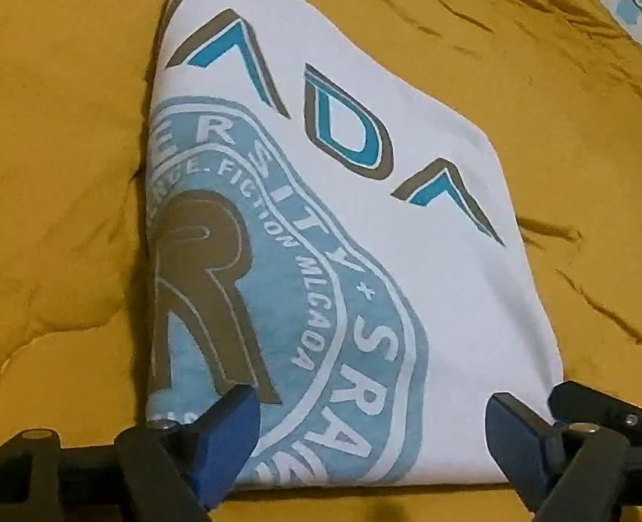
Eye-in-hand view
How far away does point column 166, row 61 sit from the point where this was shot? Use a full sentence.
Looking through the camera, point column 166, row 61 is about 9.9 in away.
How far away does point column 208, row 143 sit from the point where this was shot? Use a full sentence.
Looking through the camera, point column 208, row 143 is about 8.5 in away.
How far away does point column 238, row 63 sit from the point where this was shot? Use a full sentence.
Looking through the camera, point column 238, row 63 is about 10.9 in away.
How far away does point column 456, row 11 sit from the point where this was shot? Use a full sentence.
Looking through the camera, point column 456, row 11 is about 38.4 in away.
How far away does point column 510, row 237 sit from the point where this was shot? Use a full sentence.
Looking through the camera, point column 510, row 237 is about 13.2 in away.
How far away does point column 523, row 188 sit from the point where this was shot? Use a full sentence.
Looking through the camera, point column 523, row 188 is about 20.7 in away.
